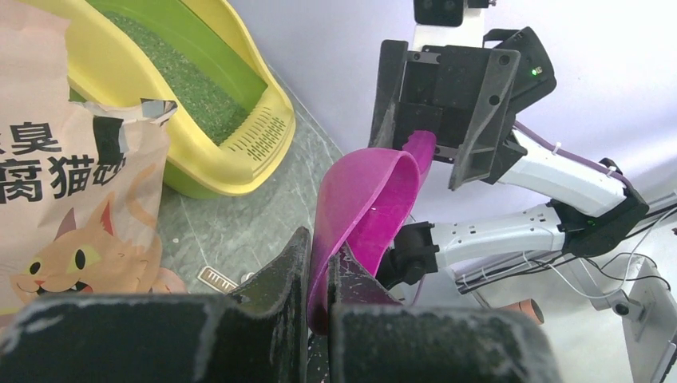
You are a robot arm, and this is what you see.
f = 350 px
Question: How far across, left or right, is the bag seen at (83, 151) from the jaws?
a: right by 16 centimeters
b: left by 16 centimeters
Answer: b: left by 16 centimeters

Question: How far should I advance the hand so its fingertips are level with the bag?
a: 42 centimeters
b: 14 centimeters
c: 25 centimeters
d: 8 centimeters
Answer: d: 8 centimeters

